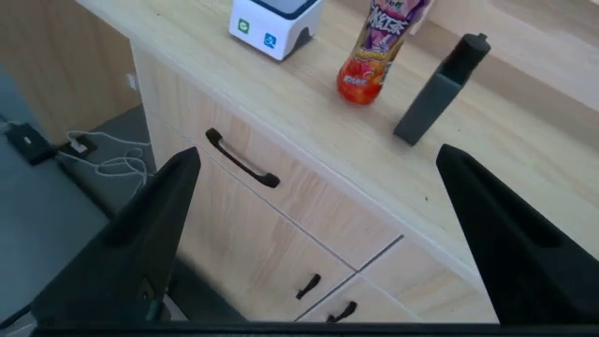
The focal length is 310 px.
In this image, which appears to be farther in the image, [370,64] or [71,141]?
[71,141]

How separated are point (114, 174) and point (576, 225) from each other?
1530 millimetres

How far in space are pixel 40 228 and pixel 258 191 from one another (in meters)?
1.231

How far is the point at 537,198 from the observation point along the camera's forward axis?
1.387 ft

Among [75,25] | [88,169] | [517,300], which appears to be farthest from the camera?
[88,169]

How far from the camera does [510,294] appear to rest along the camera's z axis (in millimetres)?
81

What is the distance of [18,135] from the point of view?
133.8 cm

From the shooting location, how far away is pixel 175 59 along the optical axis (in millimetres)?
413

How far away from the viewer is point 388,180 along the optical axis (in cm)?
38.6

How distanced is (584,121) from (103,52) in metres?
1.543

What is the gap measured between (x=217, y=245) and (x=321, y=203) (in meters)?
0.536

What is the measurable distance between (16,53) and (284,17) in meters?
1.128

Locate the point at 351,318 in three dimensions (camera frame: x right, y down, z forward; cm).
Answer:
(10.0, 28.4, 57.0)

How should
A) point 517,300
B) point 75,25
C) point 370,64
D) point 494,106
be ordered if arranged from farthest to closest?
point 75,25, point 494,106, point 370,64, point 517,300

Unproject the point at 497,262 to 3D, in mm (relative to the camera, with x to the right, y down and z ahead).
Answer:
(57, 27, 87)

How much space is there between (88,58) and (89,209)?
24.15 inches

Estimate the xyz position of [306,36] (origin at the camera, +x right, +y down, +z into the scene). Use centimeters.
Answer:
(1.3, -20.3, 48.0)

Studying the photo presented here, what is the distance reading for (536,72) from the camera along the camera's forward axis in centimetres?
60.6

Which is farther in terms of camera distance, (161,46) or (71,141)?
(71,141)

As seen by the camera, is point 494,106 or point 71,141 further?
point 71,141

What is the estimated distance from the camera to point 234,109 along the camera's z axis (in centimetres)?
39.0

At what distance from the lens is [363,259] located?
0.414 meters

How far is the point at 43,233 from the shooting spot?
1.198 metres
